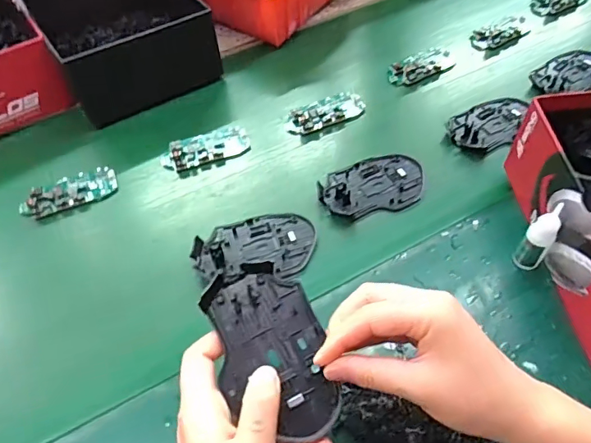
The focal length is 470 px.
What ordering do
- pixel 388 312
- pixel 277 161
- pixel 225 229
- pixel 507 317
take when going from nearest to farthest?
pixel 388 312 < pixel 507 317 < pixel 225 229 < pixel 277 161

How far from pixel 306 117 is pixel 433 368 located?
36.0cm

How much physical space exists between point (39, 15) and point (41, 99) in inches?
6.52

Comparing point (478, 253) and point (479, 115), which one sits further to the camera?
point (479, 115)

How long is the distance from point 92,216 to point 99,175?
0.169 ft

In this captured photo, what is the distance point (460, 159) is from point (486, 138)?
3.8cm

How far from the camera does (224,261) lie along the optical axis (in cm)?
44.3

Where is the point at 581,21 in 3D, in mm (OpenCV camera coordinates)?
(411, -287, 674)

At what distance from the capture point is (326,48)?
695 millimetres

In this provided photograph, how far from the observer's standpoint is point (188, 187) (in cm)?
51.1

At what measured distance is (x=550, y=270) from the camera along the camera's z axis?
1.354ft

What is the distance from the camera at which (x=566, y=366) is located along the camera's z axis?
0.36 meters

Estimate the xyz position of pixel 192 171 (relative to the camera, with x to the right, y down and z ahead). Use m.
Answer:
(-0.115, -0.057, 0.529)

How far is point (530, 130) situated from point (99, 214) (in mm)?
432

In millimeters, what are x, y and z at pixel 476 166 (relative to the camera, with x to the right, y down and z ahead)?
(199, -61, 517)

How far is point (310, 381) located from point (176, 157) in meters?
0.32

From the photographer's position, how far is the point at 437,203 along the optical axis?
1.544 feet

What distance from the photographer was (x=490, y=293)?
1.330ft

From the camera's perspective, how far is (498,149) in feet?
1.71

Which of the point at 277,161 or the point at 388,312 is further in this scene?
the point at 277,161

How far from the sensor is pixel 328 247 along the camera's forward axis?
0.46 m

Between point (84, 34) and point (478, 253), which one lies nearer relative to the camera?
point (478, 253)

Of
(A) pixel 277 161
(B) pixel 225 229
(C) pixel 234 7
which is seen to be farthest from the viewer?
(C) pixel 234 7
